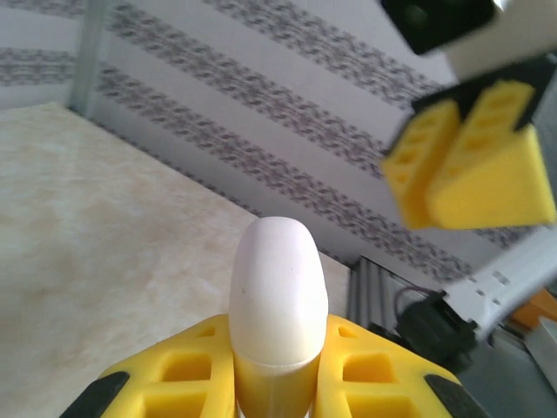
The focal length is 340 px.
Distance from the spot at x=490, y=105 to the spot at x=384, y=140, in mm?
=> ~552 millimetres
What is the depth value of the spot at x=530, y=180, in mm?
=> ~109 millimetres
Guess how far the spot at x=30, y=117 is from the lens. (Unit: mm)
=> ~627 millimetres
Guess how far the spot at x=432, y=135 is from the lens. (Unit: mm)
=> ~145 millimetres
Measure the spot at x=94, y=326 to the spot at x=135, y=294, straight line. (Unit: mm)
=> ~63 millimetres
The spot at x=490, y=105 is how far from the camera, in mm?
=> ~132 millimetres
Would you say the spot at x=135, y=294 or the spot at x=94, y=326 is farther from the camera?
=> the spot at x=135, y=294
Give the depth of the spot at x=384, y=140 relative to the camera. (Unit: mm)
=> ~659 millimetres
